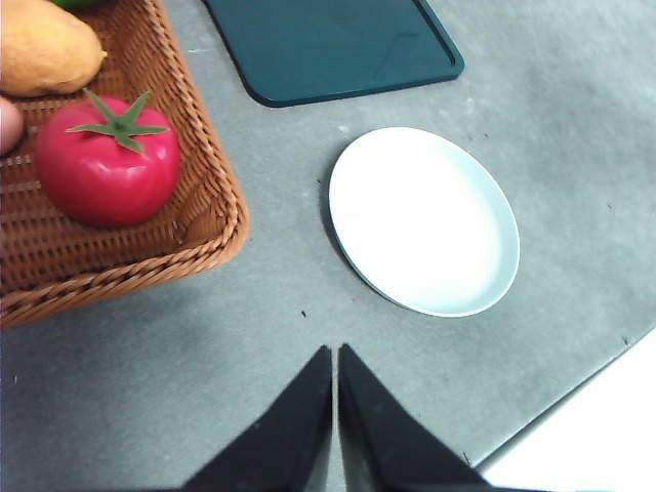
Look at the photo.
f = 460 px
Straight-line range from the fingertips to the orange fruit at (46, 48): 30 cm.
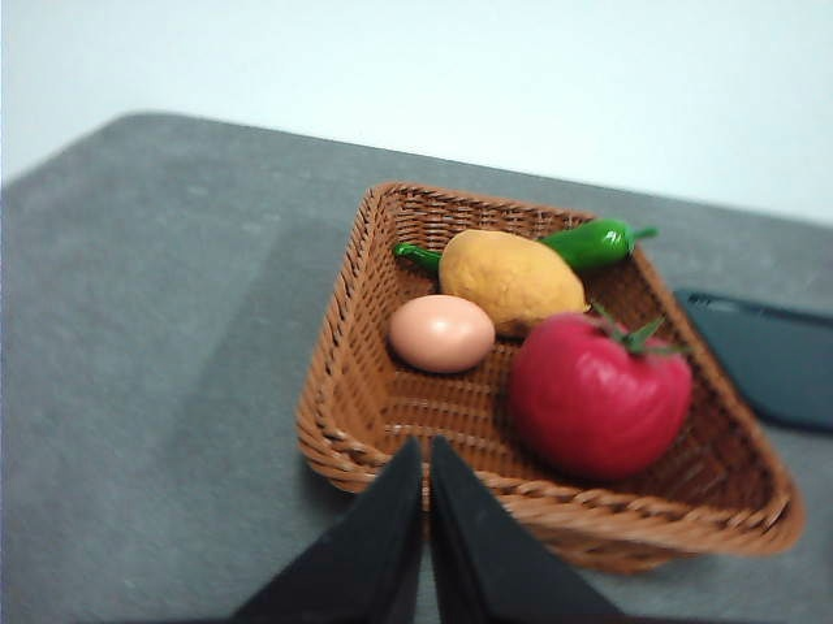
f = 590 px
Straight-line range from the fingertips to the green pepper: 31 cm.
